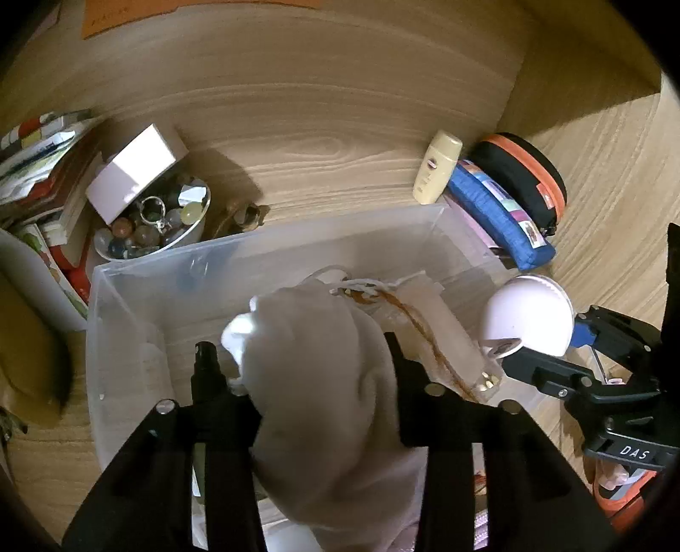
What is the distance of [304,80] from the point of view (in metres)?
0.188

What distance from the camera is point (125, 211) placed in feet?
0.452

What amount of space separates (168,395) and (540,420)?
1.009 ft

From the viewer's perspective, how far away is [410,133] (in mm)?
284

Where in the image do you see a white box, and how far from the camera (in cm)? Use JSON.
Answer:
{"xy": [136, 174], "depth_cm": 12.3}

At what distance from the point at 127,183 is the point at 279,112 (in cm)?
14.9

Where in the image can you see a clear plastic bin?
(264, 242)

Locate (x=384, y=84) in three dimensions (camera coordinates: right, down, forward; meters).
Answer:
(0.047, -0.201, 0.219)

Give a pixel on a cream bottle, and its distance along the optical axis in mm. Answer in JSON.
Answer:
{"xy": [438, 172], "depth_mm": 287}

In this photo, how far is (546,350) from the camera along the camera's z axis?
0.096 metres

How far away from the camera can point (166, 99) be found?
14.4 cm

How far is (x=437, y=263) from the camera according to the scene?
0.871 feet

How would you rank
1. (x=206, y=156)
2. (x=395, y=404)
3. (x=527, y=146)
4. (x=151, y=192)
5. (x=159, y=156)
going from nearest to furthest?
1. (x=395, y=404)
2. (x=159, y=156)
3. (x=151, y=192)
4. (x=206, y=156)
5. (x=527, y=146)

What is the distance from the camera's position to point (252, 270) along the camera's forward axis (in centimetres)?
15.8

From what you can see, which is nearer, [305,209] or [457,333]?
[457,333]

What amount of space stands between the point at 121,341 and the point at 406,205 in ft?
1.076

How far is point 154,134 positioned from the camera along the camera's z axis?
0.116 meters

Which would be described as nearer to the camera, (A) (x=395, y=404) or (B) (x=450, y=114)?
(A) (x=395, y=404)

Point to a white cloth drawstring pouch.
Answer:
(323,382)

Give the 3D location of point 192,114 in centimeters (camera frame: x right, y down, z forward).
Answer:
(-12.8, -13.9, 16.8)

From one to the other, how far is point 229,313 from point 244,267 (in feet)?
0.164
